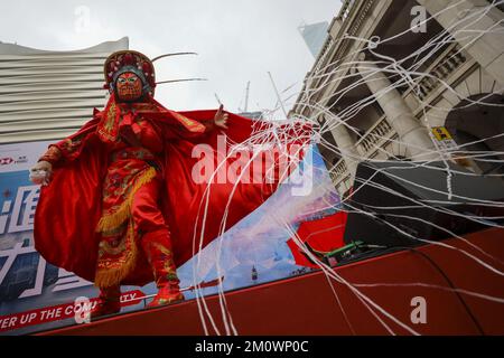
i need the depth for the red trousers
148 cm
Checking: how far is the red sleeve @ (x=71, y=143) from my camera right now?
178 cm
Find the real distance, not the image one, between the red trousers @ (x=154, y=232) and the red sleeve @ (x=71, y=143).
93 cm
